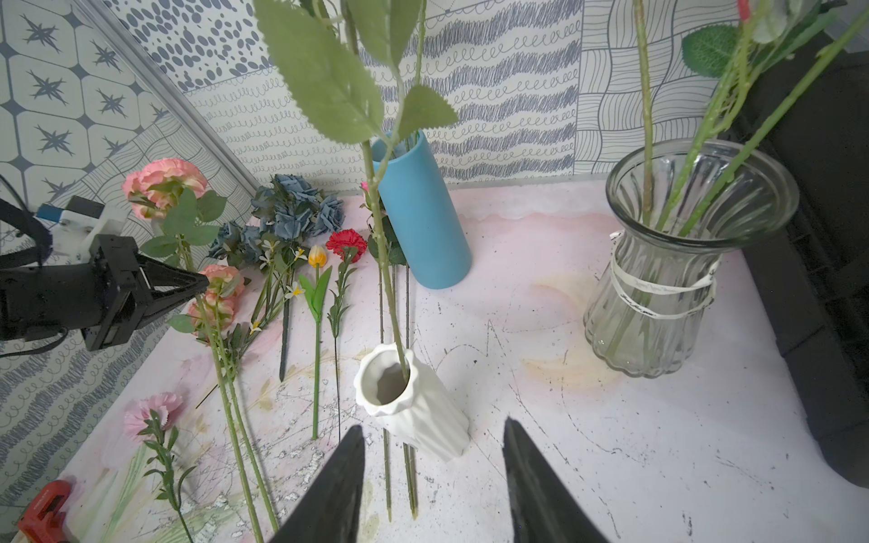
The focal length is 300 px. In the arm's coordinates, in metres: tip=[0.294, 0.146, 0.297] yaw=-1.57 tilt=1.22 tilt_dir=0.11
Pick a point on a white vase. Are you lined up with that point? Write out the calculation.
White vase: pixel (421, 417)
Where the gripper would land if lowered vertically: (514, 522)
Gap right in the picture ≈ -0.049 m
Gap up in the picture ≈ 0.050 m
Picture right, in the arm's axes = (cos(yaw), sin(yaw)) = (cos(-1.57), sin(-1.57)) = (0.001, -1.000)
Picture up, in the arm's axes = (-sin(yaw), cos(yaw)) = (1.000, 0.001)
Move = gap right × picture right + gap up × picture up = -0.049 × (0.001, -1.000) + 0.050 × (1.000, 0.001) = (0.050, 0.049) m
New position = tip + move = (0.294, 0.146) + (0.050, 0.049) = (0.344, 0.195) m
Length of the move = √(0.050² + 0.049²) = 0.070 m
Lined up (within 0.02 m)? 0.070 ≥ 0.02, so no
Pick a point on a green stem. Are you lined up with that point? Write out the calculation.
Green stem: pixel (771, 125)
Where the gripper would land if lowered vertically: (514, 522)
Gap right in the picture ≈ 0.207 m
Gap up in the picture ≈ 0.162 m
Picture right, in the arm's axes = (cos(yaw), sin(yaw)) = (cos(-1.57), sin(-1.57)) = (0.001, -1.000)
Picture up, in the arm's axes = (-sin(yaw), cos(yaw)) = (1.000, 0.001)
Move = gap right × picture right + gap up × picture up = 0.207 × (0.001, -1.000) + 0.162 × (1.000, 0.001) = (0.162, -0.207) m
New position = tip + move = (0.294, 0.146) + (0.162, -0.207) = (0.456, -0.061) m
Length of the move = √(0.162² + (-0.207)²) = 0.263 m
Lined up (within 0.02 m)? 0.263 ≥ 0.02, so no
